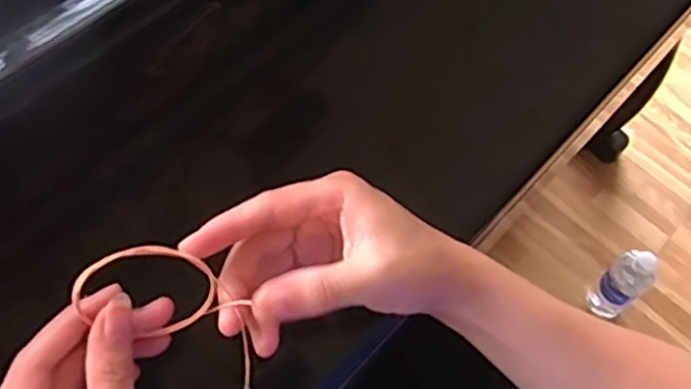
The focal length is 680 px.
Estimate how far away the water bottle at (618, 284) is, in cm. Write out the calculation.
Opposite edges: (652, 252), (595, 315)
True size ~ 13.8 cm
Size in pixels = sqrt((652 - 595)**2 + (315 - 252)**2) = 85 px
Depth = focal length * true size / size in pixels = 680 * 13.8 / 85 = 110.4 cm
